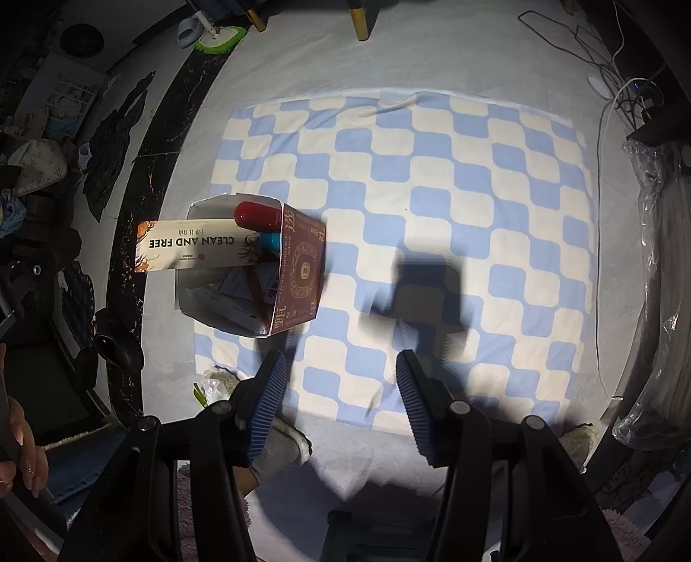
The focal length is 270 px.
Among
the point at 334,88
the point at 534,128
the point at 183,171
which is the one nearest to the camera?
the point at 534,128

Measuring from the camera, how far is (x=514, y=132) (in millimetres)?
315

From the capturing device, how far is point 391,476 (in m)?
0.376

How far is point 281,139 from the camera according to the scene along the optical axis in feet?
1.405

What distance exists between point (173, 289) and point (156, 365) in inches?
8.50

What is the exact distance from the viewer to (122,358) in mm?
544

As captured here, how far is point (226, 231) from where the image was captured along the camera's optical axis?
0.326 meters

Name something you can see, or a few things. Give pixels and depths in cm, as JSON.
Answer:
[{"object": "cloth", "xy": [432, 182], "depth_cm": 35.9}, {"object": "carton", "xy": [190, 245], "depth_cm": 30.2}]

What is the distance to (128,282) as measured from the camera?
0.570 metres

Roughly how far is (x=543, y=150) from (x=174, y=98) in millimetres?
960

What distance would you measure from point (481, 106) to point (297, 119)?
1.099 ft

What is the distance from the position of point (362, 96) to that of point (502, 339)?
18.43 inches

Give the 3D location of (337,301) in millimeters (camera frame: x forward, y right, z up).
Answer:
(401, -4, -17)

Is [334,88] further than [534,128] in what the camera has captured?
Yes

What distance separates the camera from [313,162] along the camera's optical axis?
0.411m

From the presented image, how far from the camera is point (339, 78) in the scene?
39.8 centimetres

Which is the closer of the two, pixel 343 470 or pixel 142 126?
pixel 343 470

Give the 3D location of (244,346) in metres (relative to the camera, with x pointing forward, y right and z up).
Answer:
(0.450, -0.171, -0.100)
